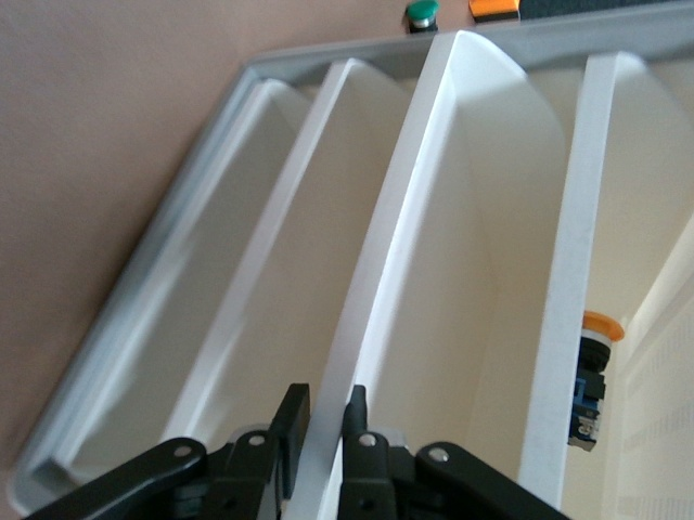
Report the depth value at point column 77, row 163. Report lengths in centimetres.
around 20.5 cm
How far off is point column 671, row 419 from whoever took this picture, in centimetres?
around 28.7 cm
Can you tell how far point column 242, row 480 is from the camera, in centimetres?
around 9.5 cm
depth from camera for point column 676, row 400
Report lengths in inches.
around 11.3 in
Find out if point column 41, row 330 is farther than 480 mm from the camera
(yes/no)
no
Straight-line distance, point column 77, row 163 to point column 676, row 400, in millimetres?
around 394 mm
